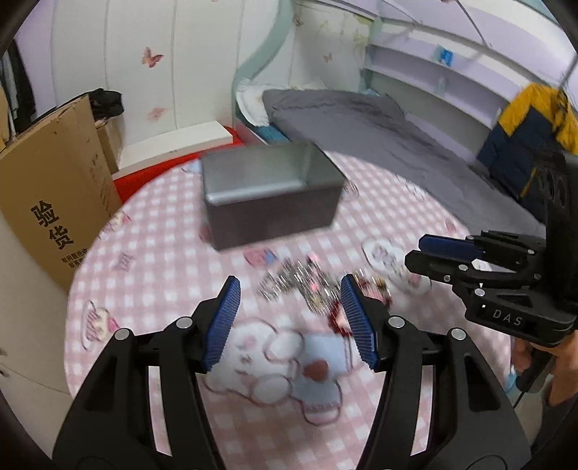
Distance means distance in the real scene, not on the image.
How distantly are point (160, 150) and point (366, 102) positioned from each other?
1302mm

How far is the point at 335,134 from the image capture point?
0.956 meters

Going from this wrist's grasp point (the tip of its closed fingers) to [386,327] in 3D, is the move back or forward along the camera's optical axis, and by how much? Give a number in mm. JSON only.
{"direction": "back", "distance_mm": 60}

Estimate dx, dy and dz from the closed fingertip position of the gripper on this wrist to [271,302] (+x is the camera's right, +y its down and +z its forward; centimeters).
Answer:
(-1.7, 3.6, 6.0)

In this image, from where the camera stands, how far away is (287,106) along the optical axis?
1.100 meters

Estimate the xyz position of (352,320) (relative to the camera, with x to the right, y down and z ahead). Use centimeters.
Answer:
(2.9, 4.5, 9.4)

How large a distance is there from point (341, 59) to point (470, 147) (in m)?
1.160

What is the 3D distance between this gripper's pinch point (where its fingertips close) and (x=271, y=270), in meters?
0.086

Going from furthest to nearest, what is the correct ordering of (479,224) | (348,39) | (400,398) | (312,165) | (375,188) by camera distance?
(348,39)
(479,224)
(375,188)
(312,165)
(400,398)

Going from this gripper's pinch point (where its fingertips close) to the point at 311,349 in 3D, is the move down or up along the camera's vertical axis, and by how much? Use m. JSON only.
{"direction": "down", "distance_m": 0.070}

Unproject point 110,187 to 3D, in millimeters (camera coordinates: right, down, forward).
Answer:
(-758, -149, 700)

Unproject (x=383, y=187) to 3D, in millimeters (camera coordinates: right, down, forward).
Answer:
(152, -59, 343)

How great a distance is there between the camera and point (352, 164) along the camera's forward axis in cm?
38.1

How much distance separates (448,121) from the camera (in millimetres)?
1156

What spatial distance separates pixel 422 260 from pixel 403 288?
85 mm

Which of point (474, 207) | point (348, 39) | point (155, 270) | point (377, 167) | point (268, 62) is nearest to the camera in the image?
point (155, 270)

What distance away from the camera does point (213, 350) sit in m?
0.070

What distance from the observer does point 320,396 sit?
133 mm

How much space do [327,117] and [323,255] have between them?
1.048m

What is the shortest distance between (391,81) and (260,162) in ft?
5.995

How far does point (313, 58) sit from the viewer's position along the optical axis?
1.274 m

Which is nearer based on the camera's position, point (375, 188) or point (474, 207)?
point (375, 188)

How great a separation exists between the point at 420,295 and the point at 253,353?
0.181 metres

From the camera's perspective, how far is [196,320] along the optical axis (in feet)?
0.256

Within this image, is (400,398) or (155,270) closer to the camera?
(400,398)

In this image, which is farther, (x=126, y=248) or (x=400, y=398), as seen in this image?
(x=126, y=248)

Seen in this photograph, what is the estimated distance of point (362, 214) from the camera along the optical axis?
0.287m
